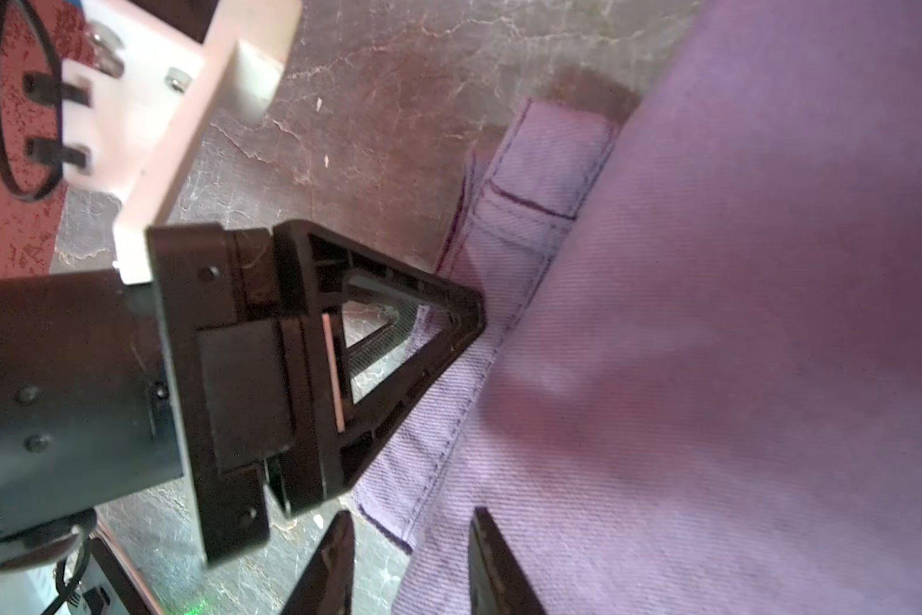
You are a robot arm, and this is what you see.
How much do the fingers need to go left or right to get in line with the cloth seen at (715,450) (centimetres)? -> Something like 8.2 centimeters right.
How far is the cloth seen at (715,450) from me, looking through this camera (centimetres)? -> The depth is 10.6 centimeters.
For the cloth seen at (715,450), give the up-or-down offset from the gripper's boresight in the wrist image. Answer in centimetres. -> Estimate: 1.0 centimeters up.
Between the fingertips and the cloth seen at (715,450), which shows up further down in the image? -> The fingertips are further down in the image.
